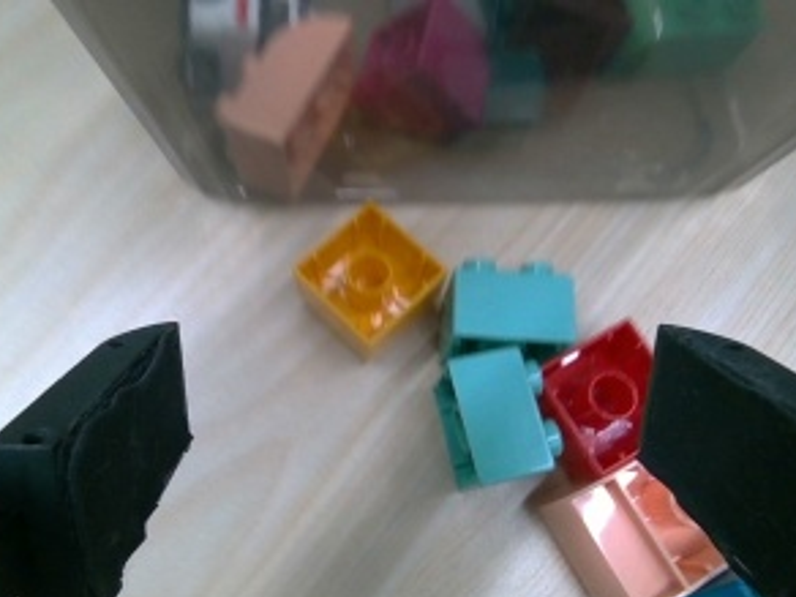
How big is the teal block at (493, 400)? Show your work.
Actual size ≈ 3.2 cm
Opposite edges: (482, 351), (511, 479)
Size in pixels = √((511 − 482)² + (479 − 351)²) = 131 px
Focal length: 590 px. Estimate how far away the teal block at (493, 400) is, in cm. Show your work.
Distance = focal length × actual size / size in pixels = 590 × 3.2 / 131 = 14.4 cm
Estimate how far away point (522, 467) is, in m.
0.141
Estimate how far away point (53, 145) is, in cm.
20.6
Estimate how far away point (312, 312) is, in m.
0.187
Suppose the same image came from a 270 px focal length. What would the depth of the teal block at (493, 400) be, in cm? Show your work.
Distance = focal length × actual size / size in pixels = 270 × 3.2 / 131 = 6.6 cm
